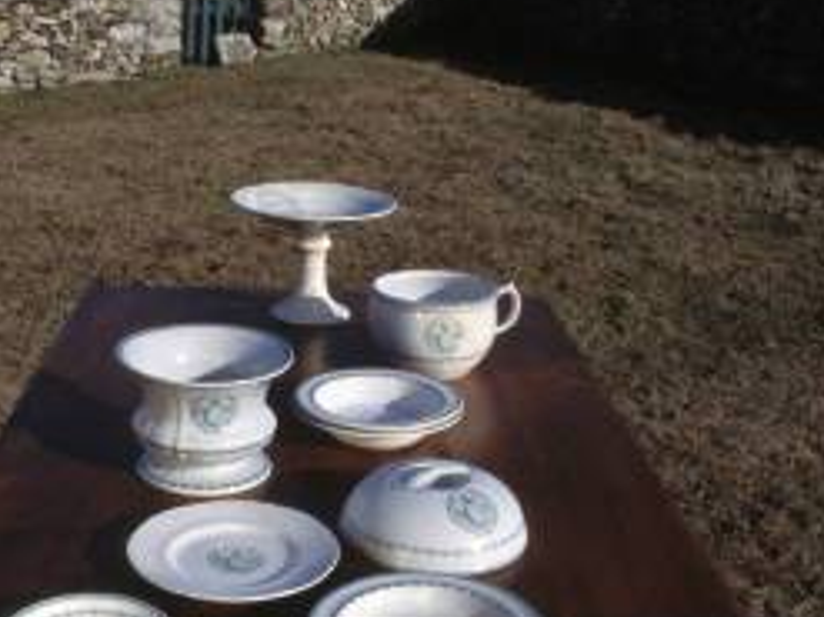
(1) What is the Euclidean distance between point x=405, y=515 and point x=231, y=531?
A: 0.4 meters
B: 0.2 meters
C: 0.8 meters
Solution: B
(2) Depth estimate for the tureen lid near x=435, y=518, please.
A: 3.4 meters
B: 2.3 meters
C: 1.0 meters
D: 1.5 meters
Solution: D
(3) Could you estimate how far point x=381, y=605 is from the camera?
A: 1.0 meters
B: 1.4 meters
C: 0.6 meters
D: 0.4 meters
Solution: B
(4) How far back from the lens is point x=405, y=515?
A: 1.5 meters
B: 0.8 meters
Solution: A
